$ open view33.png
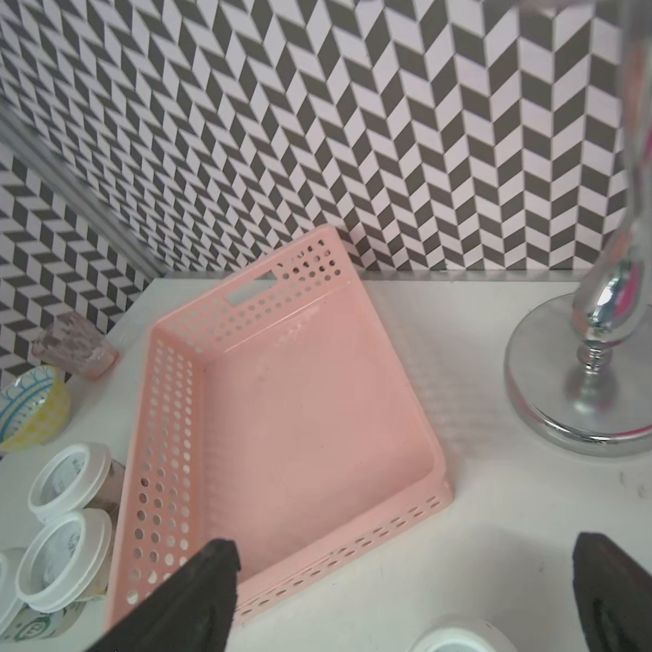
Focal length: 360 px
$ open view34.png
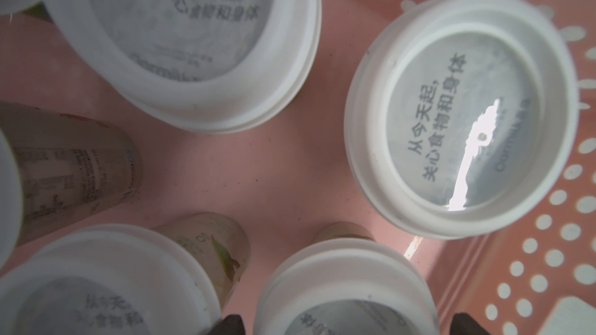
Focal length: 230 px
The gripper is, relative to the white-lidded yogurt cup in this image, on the right.
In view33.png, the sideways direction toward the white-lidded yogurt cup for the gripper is left.
